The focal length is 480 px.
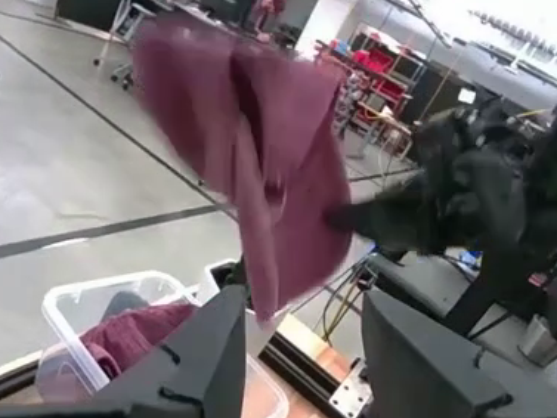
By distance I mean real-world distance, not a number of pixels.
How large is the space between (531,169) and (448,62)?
476.2cm

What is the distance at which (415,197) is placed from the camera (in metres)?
0.374

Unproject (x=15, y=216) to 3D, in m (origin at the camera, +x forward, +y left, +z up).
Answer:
(2.401, 1.344, -0.038)

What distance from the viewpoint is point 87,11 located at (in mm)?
4974

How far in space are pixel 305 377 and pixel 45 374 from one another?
0.440m

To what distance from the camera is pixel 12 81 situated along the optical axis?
12.670 ft

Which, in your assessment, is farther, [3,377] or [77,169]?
[77,169]

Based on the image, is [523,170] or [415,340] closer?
[415,340]

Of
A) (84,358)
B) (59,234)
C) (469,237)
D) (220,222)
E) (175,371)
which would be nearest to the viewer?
(175,371)

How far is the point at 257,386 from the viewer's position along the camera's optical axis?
628 mm

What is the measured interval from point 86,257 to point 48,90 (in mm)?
2328

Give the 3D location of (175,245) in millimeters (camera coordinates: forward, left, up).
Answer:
(2929, 637, -229)

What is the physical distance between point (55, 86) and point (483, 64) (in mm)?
3965

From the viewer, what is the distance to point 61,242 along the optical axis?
2413mm

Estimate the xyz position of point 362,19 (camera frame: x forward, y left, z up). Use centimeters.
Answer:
(488.1, -84.2, 189.4)

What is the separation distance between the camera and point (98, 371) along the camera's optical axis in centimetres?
50.5

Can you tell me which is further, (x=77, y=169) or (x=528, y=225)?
(x=77, y=169)

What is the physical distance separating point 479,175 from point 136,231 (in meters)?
2.719

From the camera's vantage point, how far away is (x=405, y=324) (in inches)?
3.38

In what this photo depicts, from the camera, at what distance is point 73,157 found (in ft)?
10.725

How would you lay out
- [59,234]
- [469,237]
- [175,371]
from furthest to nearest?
[59,234] → [469,237] → [175,371]

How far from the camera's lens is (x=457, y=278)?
1275 millimetres

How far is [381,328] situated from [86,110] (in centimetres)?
445.3
